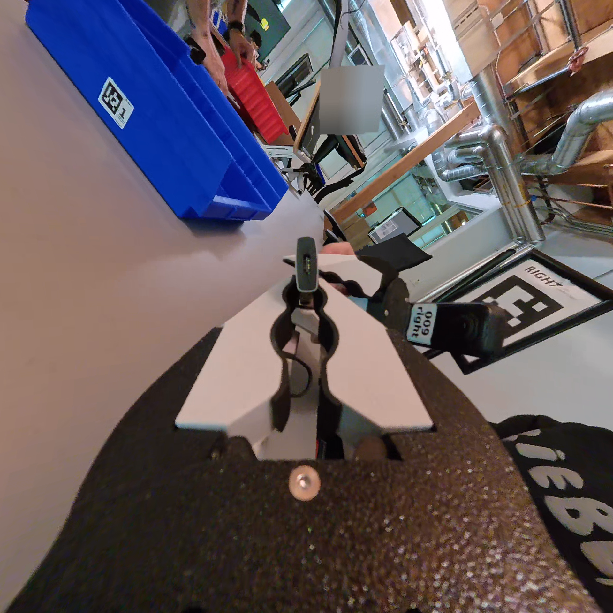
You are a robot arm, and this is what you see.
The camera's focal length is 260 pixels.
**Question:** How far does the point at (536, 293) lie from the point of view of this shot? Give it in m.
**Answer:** Roughly 0.595 m.

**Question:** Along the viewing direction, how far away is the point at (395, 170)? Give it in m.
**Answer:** Roughly 3.618 m.

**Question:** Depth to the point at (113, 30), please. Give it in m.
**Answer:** Roughly 0.259 m.

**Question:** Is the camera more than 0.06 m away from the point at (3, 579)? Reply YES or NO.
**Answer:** YES.

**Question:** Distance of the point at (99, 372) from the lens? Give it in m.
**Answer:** Roughly 0.157 m.

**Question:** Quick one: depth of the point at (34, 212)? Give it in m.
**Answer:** Roughly 0.178 m.

